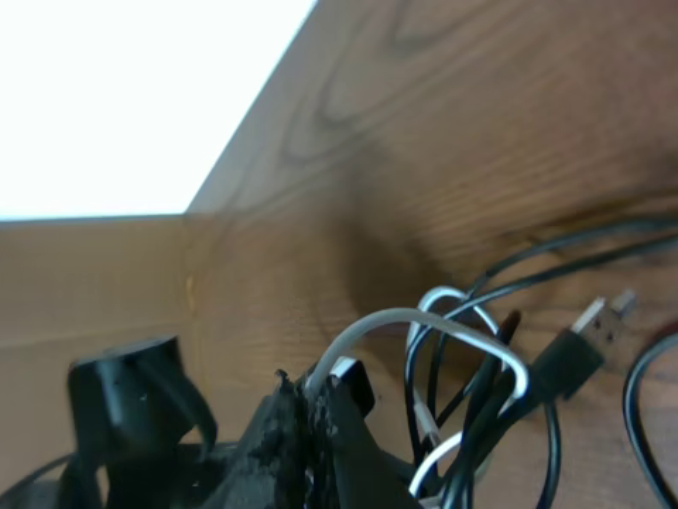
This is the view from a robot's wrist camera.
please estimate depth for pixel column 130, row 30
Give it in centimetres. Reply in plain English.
Pixel column 130, row 30 appears at a camera distance of 41.3 cm.
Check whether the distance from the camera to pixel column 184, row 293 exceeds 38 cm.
yes
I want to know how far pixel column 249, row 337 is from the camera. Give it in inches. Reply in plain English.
The distance from the camera to pixel column 249, row 337 is 25.5 in.
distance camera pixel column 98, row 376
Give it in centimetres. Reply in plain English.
From the lens, pixel column 98, row 376 is about 24.6 cm away.
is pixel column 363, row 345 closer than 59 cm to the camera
yes
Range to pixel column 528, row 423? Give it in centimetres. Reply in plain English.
Pixel column 528, row 423 is at a depth of 25.6 cm.
